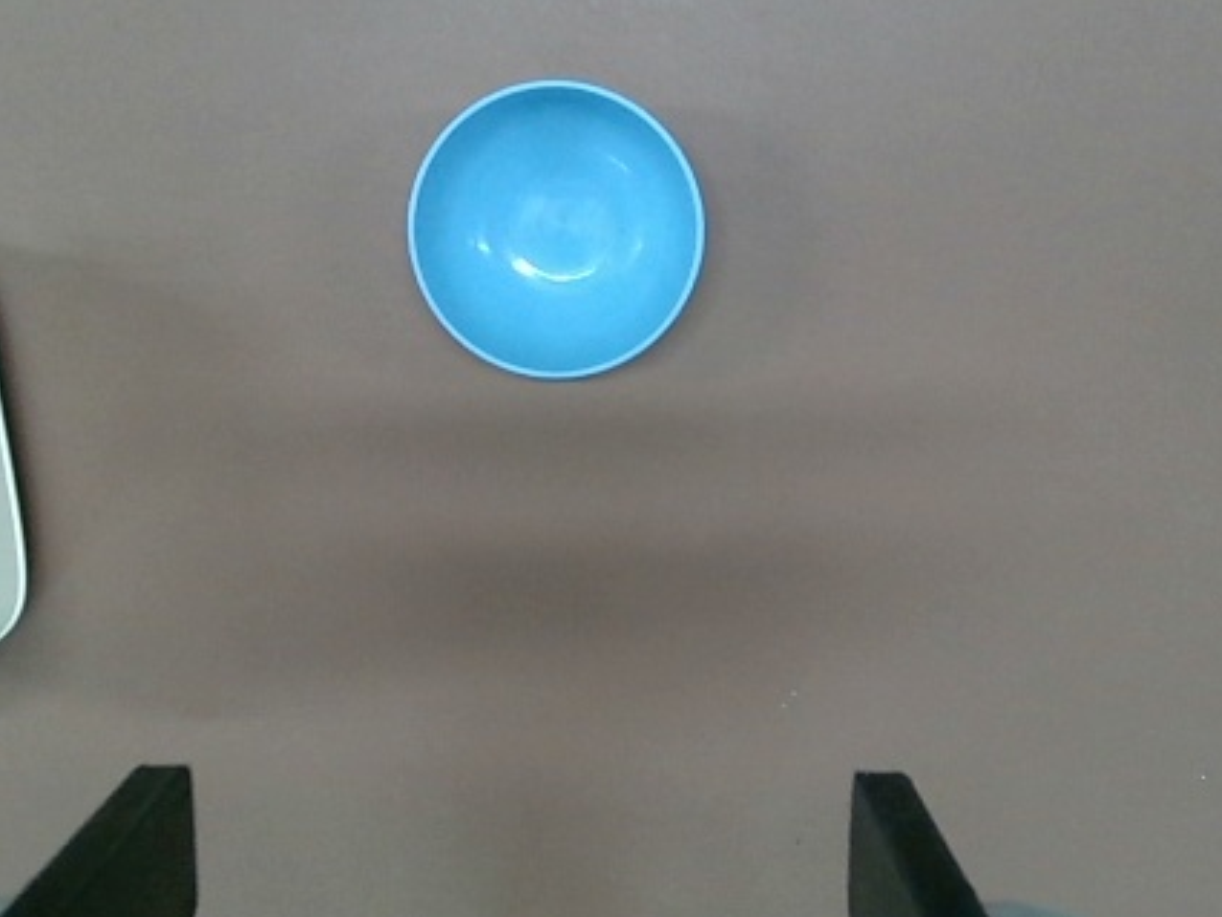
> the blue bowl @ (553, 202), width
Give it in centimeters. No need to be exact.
about 13 cm
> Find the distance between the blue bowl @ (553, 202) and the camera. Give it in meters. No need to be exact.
about 0.54 m
